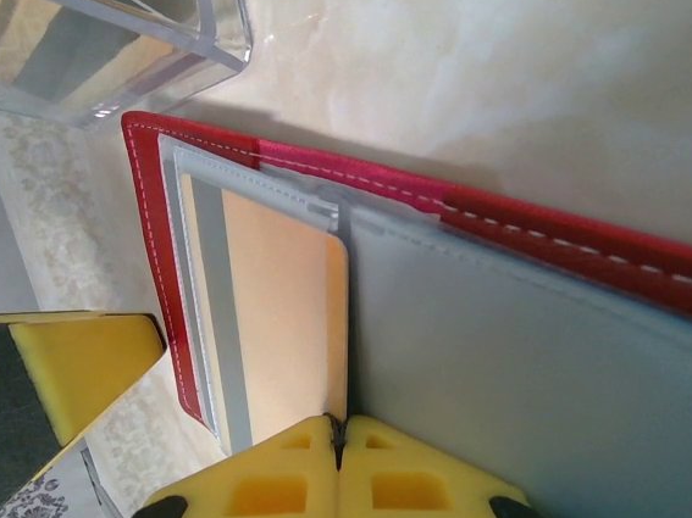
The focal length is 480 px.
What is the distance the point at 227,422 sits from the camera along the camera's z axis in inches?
5.21

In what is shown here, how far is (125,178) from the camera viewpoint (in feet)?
0.553

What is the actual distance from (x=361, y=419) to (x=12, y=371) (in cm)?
9.5

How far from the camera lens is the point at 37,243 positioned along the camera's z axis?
36.7 centimetres

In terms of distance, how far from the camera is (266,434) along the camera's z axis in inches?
4.51

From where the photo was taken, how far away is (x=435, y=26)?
0.062m

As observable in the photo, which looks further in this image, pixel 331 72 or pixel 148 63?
pixel 148 63

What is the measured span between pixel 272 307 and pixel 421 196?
0.136 ft

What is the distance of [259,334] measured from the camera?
10.2 centimetres

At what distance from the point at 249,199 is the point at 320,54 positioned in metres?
0.029

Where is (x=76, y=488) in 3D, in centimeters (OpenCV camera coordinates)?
(-33.3, 28.4, 58.0)

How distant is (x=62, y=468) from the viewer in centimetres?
56.9

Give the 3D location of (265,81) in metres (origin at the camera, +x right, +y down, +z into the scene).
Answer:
(-0.015, -0.034, 0.092)

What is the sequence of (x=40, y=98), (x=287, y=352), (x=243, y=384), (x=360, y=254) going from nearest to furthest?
(x=360, y=254)
(x=287, y=352)
(x=243, y=384)
(x=40, y=98)

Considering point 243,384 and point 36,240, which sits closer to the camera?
point 243,384

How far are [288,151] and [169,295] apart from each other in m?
0.077

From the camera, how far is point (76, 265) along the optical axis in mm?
279

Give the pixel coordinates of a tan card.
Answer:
[276, 319]
